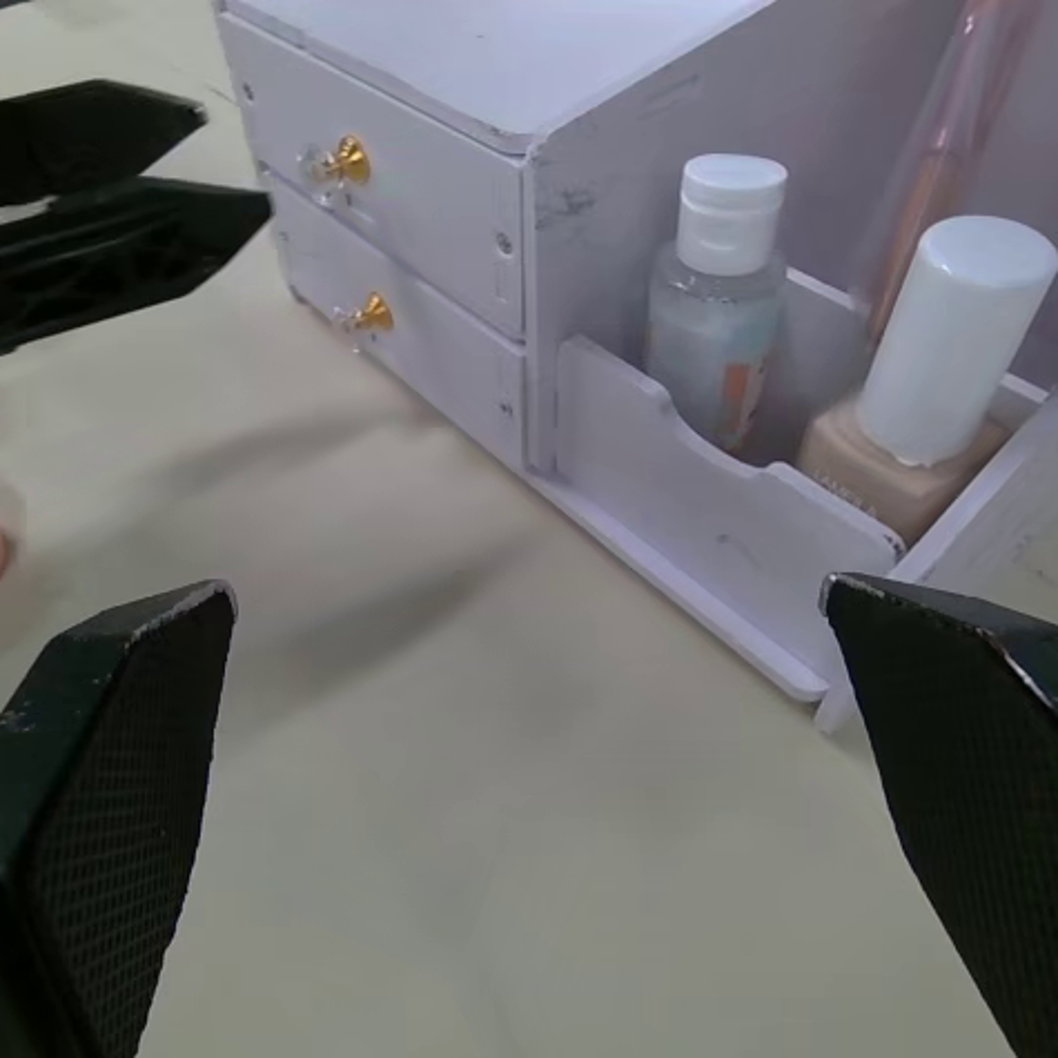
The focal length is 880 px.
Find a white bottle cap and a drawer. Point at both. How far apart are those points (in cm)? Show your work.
White bottle cap: pixel (981, 272), depth ~ 15.8 cm
Drawer: pixel (437, 201), depth ~ 23.5 cm
Offset across the image ~ 10.8 cm
Depth offset = 23.5 - 15.8 = 7.7 cm
Straight-line distance = sqrt(offset across the image**2 + depth offset**2) = sqrt(10.8**2 + 7.7**2) = 13.3 cm
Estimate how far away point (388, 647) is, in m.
0.254
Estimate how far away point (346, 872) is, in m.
0.211
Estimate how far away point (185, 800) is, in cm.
8.3
